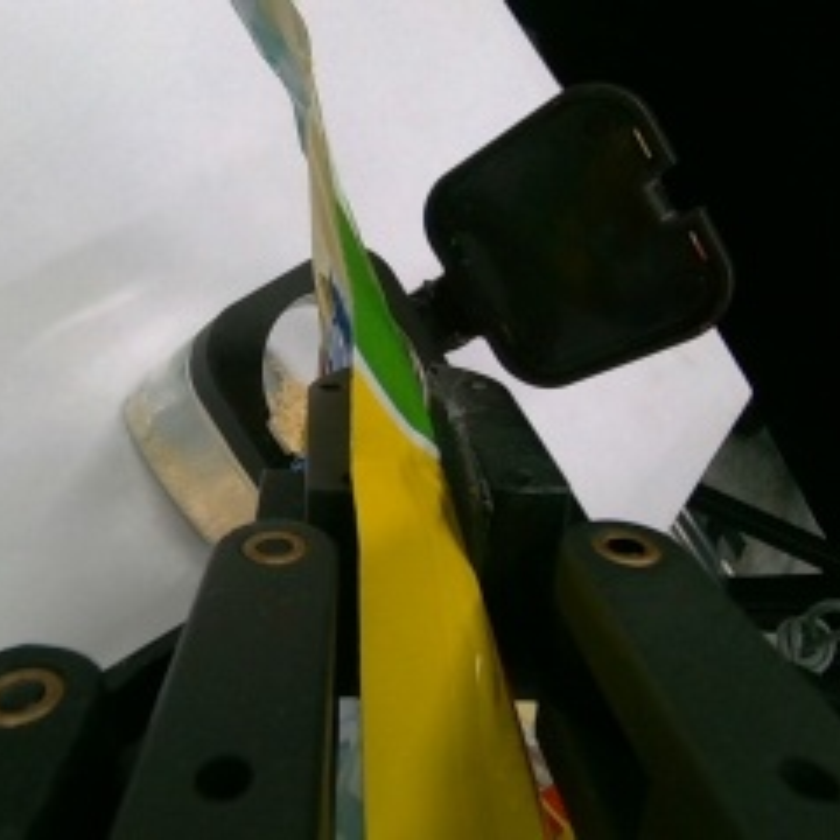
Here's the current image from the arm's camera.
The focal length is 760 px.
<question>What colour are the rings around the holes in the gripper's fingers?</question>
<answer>Brass or bronze</answer>
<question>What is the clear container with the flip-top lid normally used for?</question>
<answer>Storing dry food or powder</answer>
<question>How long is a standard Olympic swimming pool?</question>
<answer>50 metres</answer>
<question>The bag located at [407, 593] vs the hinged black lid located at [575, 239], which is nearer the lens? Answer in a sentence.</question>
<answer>Comparing the bag located at [407, 593] and the hinged black lid located at [575, 239], the smaller distance from the camera belongs to the bag.</answer>
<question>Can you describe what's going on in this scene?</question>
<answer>A dark gripper is holding a colourful flexible packet between its jaws. Behind it, a clear container with an open black flip-top lid and some tan contents stands on a pale surface. The area beyond the surface is mostly dark.</answer>
